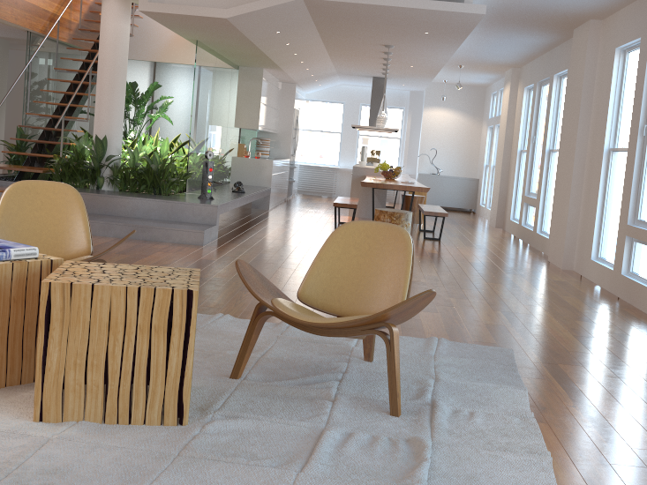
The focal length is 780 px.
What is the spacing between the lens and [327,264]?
3.87m

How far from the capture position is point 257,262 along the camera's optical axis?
23.3 feet

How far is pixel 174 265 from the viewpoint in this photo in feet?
21.4

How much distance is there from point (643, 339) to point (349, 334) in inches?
109

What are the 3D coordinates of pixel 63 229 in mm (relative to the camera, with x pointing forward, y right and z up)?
(4607, -1507, 76)

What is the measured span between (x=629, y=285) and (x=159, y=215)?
4.80 meters

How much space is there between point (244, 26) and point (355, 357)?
206 inches

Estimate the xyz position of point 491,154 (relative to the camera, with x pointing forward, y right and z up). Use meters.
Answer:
(15.19, 3.29, 1.72)

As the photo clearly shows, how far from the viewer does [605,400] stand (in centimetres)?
374

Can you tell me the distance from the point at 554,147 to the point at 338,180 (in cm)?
789

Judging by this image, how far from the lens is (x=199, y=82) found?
998 centimetres

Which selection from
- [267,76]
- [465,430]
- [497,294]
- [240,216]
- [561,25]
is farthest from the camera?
[267,76]

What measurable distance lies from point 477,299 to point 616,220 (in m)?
2.10

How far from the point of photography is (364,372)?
3.84 m

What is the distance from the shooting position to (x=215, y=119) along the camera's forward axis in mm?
11188

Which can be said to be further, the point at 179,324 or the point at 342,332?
the point at 342,332

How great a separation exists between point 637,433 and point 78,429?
2.25m

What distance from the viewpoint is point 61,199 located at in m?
4.67

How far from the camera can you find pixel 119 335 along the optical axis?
2882 mm

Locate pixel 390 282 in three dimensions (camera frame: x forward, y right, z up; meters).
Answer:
(3.73, 0.32, -0.19)

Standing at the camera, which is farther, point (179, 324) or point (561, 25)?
point (561, 25)

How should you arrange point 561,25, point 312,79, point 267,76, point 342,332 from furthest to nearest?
point 312,79 > point 267,76 > point 561,25 > point 342,332
